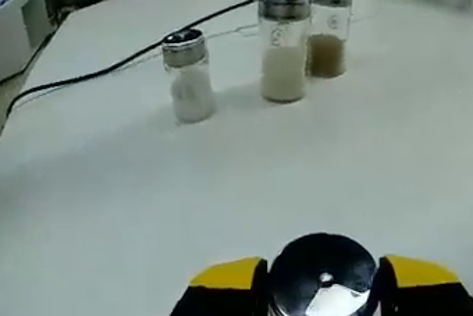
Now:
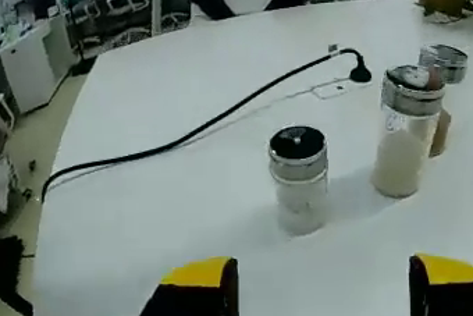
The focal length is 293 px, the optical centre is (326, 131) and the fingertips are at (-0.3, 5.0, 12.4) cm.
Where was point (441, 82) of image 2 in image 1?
out of view
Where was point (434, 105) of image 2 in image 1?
[302, 8]
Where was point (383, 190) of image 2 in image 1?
[266, 95]
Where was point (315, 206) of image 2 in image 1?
[198, 93]
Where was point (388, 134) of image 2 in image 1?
[273, 48]
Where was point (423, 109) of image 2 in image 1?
[291, 12]
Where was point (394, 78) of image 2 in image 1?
out of view
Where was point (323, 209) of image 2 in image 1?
[208, 101]
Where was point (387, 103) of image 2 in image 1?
[261, 14]
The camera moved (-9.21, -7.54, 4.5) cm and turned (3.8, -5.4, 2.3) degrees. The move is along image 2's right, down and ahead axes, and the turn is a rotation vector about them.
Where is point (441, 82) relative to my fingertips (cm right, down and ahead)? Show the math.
In image 1: out of view, so can't triangulate
Estimated depth ≈ 23.3 cm
Right of the camera ≈ 9.7 cm
Down from the camera ≈ -4.1 cm
Offset = (right, down, depth) − fingertips = (9.7, -4.1, 23.3) − (-0.3, 5.0, 12.4) = (10.0, -9.1, 10.9) cm
Would closing now pinch that exact spot? no
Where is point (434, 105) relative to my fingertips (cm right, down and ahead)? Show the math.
In image 1: (302, 8)
Lens distortion: too large to triangulate
Estimated depth ≈ 22.7 cm
Right of the camera ≈ 8.8 cm
Down from the camera ≈ -2.1 cm
Offset = (right, down, depth) − fingertips = (8.8, -2.1, 22.7) − (-0.3, 5.0, 12.4) = (9.1, -7.1, 10.3) cm
Would closing now pinch that exact spot? no
